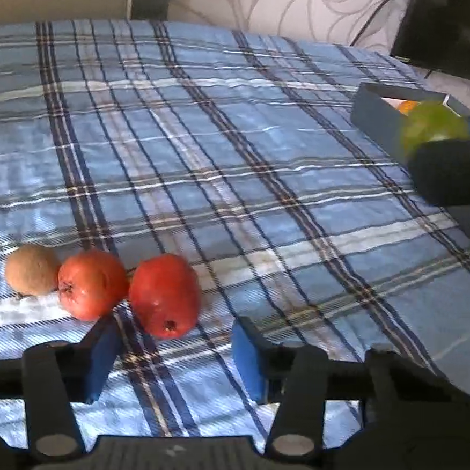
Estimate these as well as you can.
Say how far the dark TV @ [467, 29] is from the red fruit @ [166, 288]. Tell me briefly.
About 36.1 inches, straight-line.
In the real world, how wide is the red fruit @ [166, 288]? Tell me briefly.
About 1.2 inches, judging by the image.
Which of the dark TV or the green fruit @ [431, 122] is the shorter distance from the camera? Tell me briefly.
That would be the green fruit.
